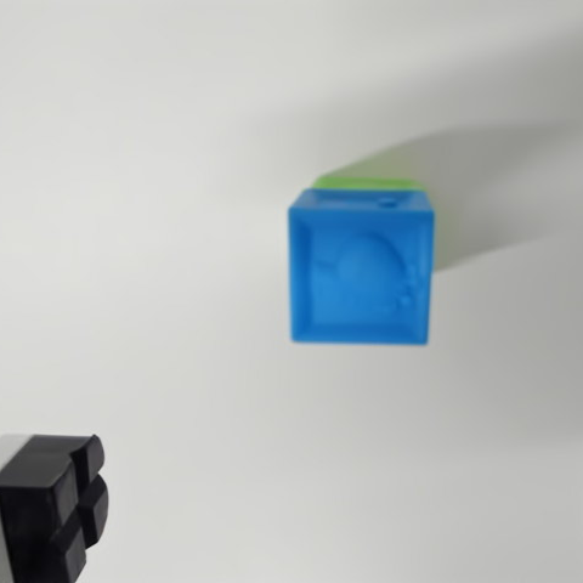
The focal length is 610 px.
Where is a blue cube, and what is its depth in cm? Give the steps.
Position in the image: (361, 243)
Edges: (290, 264), (431, 264)
Apparent span = 431 - 290 = 141 px
Physical span: about 5.3 cm
Depth = focal length * physical span / apparent span = 610 * 5.3 / 141 = 22.9 cm
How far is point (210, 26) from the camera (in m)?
0.30
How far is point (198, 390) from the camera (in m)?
0.36
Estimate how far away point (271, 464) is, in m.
0.37
